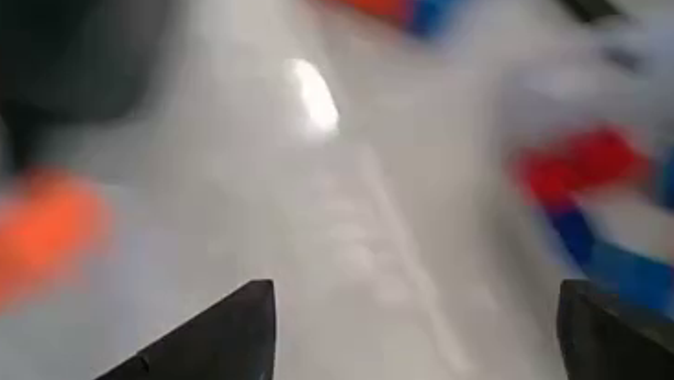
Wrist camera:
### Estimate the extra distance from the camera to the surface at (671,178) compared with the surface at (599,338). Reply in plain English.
Something like 0.216 m.

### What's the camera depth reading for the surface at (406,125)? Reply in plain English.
Its depth is about 0.388 m.

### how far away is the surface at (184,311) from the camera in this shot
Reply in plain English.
0.323 m from the camera.

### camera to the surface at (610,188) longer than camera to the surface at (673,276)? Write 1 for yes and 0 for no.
1

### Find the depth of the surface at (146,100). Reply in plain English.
0.431 m or so.

